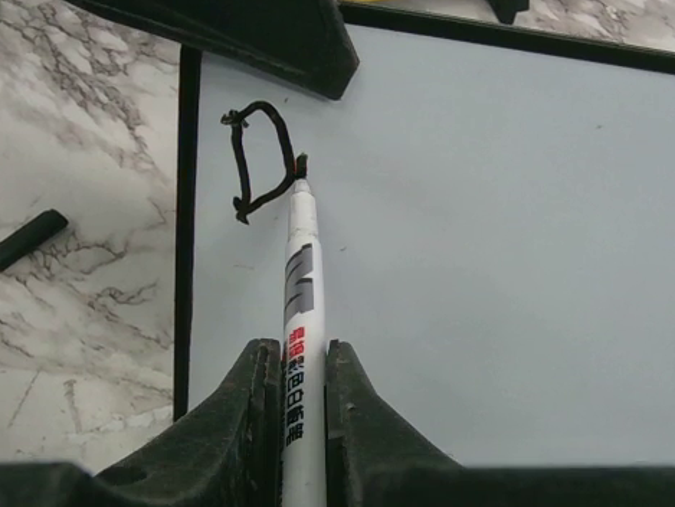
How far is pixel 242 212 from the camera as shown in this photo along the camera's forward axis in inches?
7.95

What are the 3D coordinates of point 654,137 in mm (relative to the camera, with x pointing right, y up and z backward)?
(98, 36, -195)

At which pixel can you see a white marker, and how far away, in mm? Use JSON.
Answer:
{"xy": [298, 287], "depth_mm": 154}

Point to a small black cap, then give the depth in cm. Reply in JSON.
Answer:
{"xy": [26, 239], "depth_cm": 31.2}

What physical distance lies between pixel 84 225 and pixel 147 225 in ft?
0.11

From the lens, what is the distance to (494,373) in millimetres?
247

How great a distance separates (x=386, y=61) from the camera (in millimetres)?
177

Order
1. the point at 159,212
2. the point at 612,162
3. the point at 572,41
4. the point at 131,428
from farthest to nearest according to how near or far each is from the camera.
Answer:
the point at 159,212 → the point at 131,428 → the point at 612,162 → the point at 572,41

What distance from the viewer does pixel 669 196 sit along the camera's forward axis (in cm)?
20.7

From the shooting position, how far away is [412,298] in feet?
0.74

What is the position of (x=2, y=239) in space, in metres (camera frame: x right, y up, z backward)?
(-0.173, 0.007, -0.317)

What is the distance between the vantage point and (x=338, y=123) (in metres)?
0.19

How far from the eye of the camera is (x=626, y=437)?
10.75 inches

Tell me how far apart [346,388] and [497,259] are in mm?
122

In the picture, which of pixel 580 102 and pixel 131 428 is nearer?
pixel 580 102

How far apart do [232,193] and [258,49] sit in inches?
1.94

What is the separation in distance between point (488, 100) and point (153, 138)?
0.23 m

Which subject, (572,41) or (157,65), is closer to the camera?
(572,41)

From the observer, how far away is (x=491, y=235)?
211 millimetres
